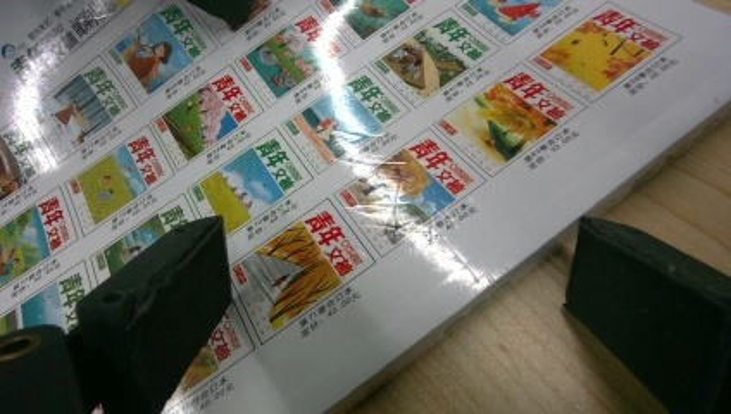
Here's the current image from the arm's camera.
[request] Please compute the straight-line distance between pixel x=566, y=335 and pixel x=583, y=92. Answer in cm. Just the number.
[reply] 6.7
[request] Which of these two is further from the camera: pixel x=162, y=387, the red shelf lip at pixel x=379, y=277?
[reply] not in view
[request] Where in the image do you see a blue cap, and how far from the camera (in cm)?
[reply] not in frame
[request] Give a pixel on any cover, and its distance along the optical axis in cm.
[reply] x=345, y=130, 11.6 centimetres
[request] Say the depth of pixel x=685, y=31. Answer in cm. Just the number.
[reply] 10.6
